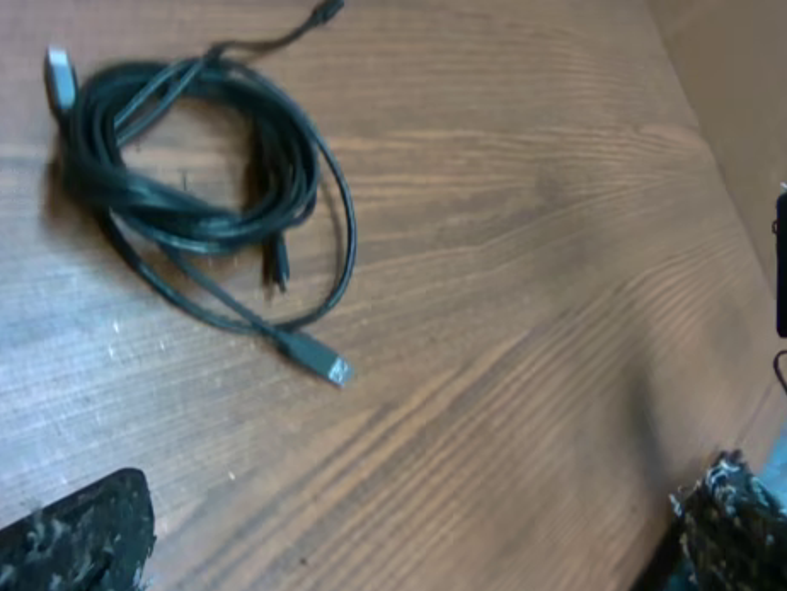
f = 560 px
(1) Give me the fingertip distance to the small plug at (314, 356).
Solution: 7.6 in
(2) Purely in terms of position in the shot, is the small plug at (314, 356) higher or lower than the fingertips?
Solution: higher
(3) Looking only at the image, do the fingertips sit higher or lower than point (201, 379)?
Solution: lower
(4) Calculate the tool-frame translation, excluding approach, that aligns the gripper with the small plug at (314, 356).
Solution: 2.2 in to the left, then 2.9 in down
